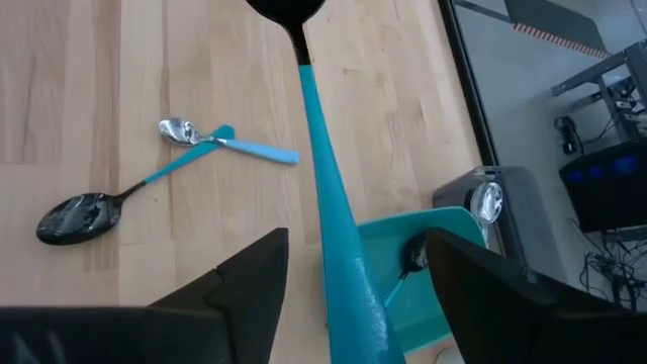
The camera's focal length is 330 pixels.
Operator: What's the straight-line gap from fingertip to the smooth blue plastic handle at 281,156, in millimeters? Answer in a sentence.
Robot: The distance separating the smooth blue plastic handle at 281,156 from the fingertips is 298 millimeters.
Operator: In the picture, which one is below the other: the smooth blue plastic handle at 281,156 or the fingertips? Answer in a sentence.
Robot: In the picture, the fingertips are below the smooth blue plastic handle at 281,156.
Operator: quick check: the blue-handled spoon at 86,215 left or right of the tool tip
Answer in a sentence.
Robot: To reach the blue-handled spoon at 86,215, the hand has to go left.
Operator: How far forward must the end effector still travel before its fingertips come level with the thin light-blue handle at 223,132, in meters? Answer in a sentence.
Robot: The forward offset of the thin light-blue handle at 223,132 from the gripper's fingertips along the approach axis is 0.28 meters.
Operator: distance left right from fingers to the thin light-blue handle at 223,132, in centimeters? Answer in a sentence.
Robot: Measured sideways from the fingers, the position of the thin light-blue handle at 223,132 is 13 centimeters to the left.
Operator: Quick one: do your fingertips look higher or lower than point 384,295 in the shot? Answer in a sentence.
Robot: In the shot, the fingertips appear higher than point 384,295.
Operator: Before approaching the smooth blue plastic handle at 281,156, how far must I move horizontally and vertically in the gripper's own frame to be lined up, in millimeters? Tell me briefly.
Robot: Move 63 millimeters to the left and 52 millimeters down.
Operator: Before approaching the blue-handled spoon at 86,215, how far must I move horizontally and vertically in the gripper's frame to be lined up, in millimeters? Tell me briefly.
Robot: Go 217 millimeters to the left and 69 millimeters down.
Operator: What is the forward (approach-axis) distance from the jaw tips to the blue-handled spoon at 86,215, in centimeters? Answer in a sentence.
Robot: Along the gripper's pointing direction, the blue-handled spoon at 86,215 lies ahead of the fingertips by 16 centimeters.
